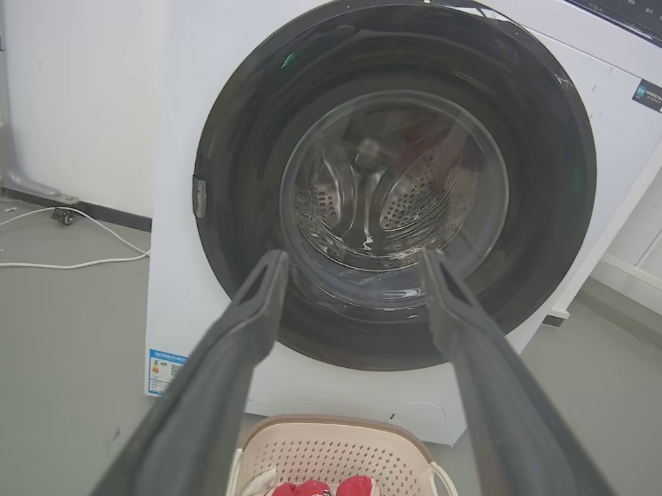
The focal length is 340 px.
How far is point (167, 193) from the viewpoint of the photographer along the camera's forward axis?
0.44 m

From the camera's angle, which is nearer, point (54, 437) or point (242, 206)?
point (242, 206)

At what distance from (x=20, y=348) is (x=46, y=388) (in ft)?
0.41

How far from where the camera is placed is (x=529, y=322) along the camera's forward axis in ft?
1.71

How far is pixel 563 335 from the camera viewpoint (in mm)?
1215

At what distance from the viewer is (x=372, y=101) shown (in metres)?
0.39

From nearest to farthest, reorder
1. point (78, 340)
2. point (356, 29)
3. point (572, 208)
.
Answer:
point (356, 29)
point (572, 208)
point (78, 340)

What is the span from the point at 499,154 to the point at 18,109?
1.24 m

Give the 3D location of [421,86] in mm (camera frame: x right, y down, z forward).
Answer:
(101, -181, 364)

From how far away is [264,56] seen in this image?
1.132ft

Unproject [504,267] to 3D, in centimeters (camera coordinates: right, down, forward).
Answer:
(24.0, 2.8, 44.8)

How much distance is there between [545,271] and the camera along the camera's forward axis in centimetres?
42.7

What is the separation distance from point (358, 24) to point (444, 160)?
0.20m

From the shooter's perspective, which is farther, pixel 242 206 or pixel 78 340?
pixel 78 340

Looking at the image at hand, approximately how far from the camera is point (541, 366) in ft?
3.34

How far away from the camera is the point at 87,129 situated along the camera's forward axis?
3.193 ft

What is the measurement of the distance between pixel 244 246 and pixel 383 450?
0.40 meters

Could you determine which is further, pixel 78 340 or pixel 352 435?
pixel 78 340

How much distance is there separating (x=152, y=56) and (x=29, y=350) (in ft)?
2.38

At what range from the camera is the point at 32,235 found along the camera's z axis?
3.192ft

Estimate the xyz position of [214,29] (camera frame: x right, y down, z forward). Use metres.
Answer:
(-0.123, -0.230, 0.355)

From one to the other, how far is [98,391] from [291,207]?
51.9 centimetres

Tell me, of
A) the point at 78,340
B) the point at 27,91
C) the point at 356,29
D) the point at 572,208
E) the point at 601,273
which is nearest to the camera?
the point at 356,29
